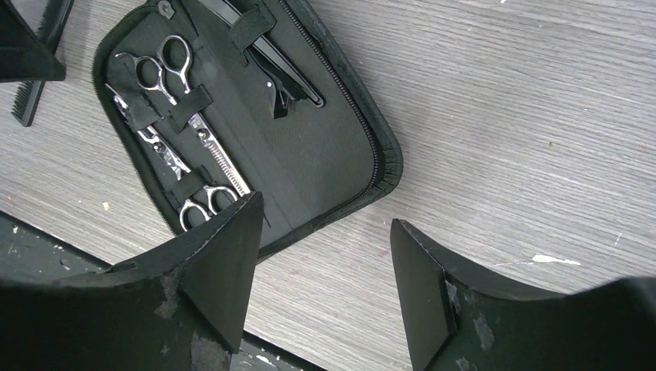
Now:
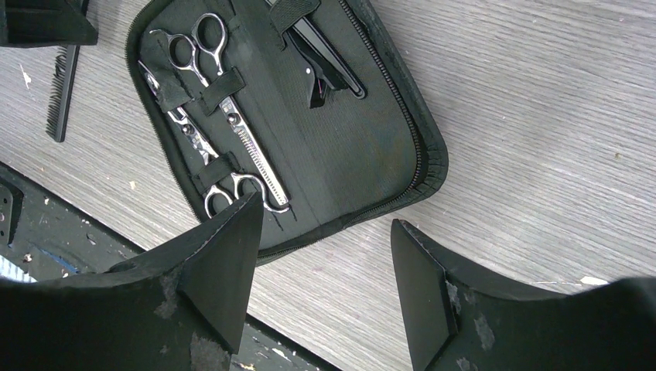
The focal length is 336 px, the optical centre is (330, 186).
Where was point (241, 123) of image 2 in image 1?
[211, 137]
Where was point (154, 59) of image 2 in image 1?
[121, 81]
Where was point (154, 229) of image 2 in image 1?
[130, 249]
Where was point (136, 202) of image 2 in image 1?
[110, 223]
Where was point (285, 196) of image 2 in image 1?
hidden
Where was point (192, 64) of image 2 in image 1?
[159, 84]
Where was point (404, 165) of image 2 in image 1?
[365, 165]
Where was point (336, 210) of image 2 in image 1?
[307, 214]
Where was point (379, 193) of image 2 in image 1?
[345, 194]
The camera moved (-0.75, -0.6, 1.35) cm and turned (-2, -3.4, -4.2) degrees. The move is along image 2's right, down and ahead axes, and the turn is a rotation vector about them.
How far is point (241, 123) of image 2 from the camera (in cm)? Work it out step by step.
In image 1: (211, 137)
Lens distortion: small
Corrected for the turn = (211, 137) rotated by (2, 3.4, 4.2) degrees = (237, 118)
Parallax in y = 118 - 123 = -5 px, too small to triangulate
Depth by eye ≈ 24.2 cm
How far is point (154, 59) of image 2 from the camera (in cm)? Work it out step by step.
In image 1: (121, 81)
Lens distortion: small
Corrected for the turn = (121, 81) rotated by (2, 3.4, 4.2) degrees = (154, 58)
Parallax in y = 58 - 59 = -1 px, too small to triangulate
Depth by eye ≈ 25.8 cm
